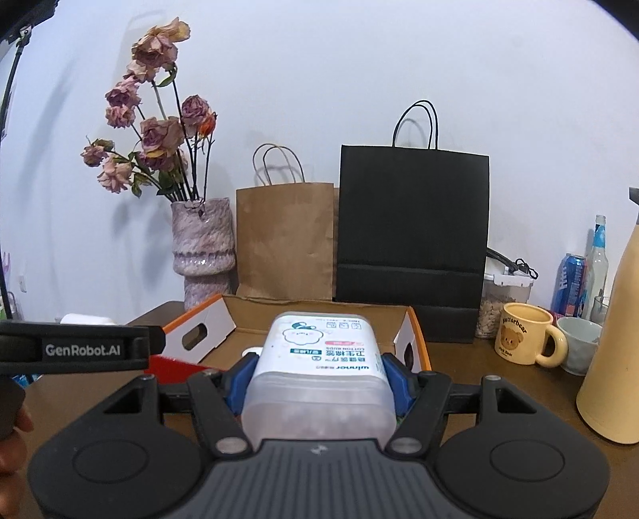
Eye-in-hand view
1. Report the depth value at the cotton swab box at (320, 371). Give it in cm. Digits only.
11.4
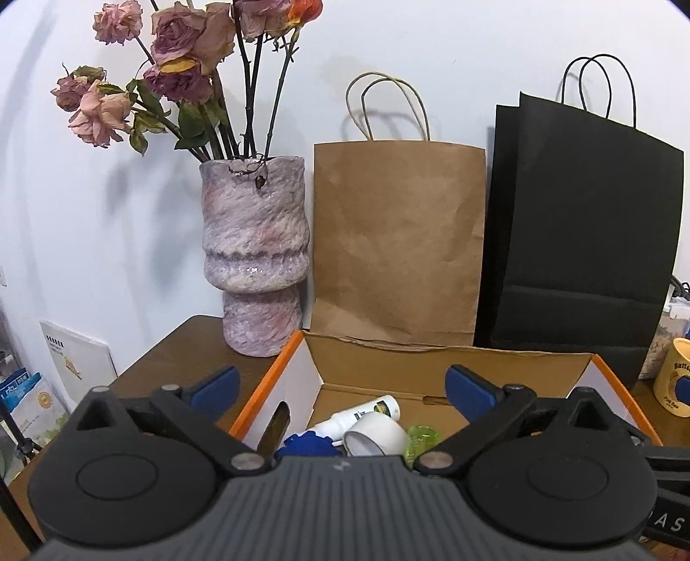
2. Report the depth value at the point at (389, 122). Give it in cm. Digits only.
36.9
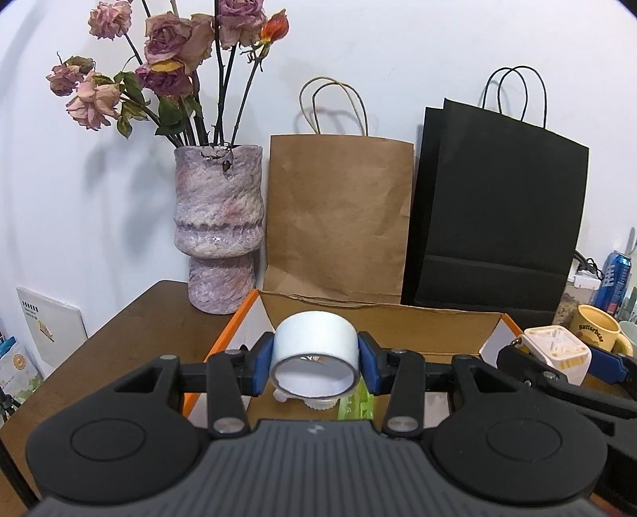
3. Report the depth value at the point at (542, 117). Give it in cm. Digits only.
35.9
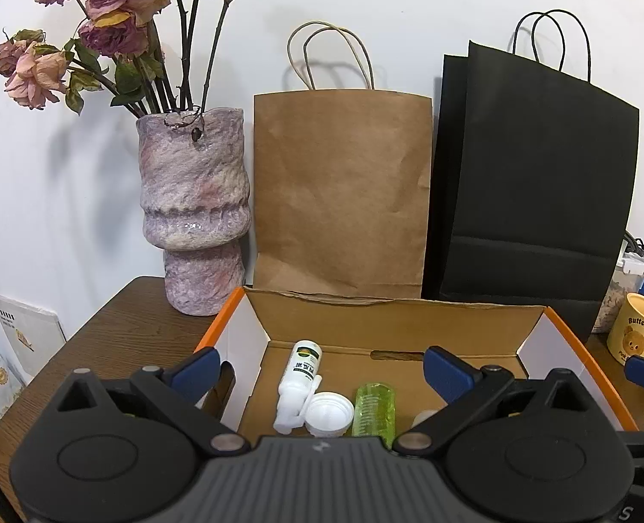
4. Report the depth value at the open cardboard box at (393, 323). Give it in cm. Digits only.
30.6
